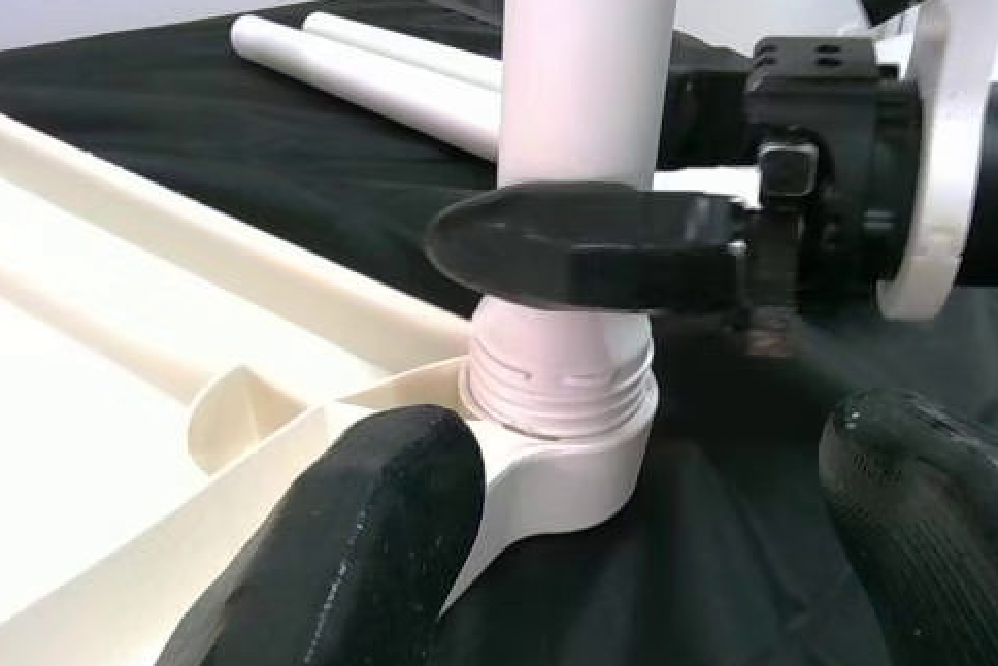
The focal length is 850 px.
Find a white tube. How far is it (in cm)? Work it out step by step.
Position in the image: (398, 97)
Opposite edges: (358, 103), (378, 56)
Span in pixels = √((378 - 358)² + (103 - 56)²) = 51 px
Physical span ≈ 2.6 cm
Distance = focal length · physical span / span in pixels = 850 · 2.6 / 51 = 43.3 cm
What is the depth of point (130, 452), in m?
0.218
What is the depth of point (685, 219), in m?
0.157
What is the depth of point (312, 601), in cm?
6.1
